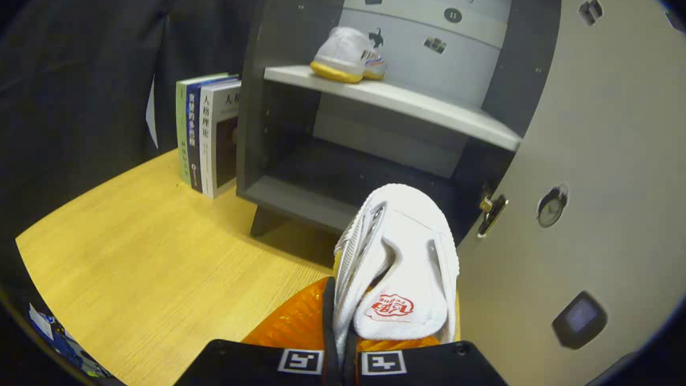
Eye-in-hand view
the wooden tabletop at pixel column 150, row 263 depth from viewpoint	13.1 inches
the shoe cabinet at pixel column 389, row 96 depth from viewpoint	10.2 inches
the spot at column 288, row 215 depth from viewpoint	13.9 inches
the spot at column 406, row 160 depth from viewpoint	22.0 inches
